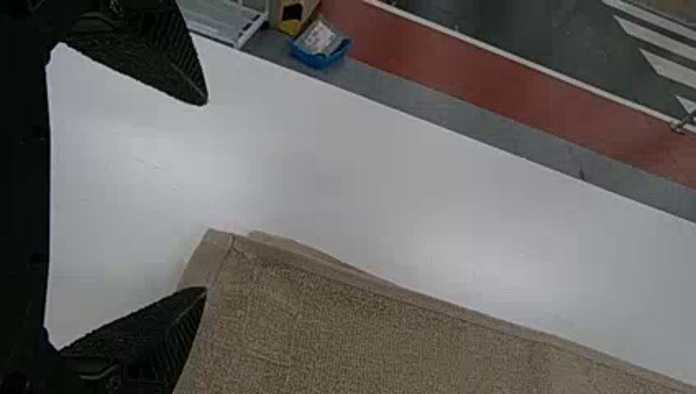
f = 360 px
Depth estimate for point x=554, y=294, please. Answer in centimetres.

approximately 29 centimetres

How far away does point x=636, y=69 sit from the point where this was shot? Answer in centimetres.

approximately 330 centimetres

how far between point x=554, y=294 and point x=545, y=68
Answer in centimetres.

approximately 298 centimetres

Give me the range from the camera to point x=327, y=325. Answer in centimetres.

approximately 22 centimetres

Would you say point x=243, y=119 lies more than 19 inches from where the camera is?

no

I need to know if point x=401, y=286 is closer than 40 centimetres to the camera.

yes

